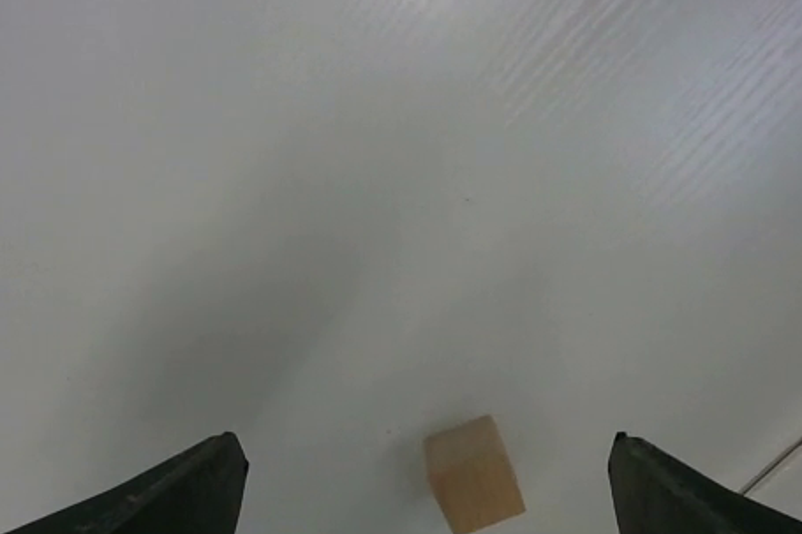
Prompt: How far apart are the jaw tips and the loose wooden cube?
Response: around 10.7 centimetres

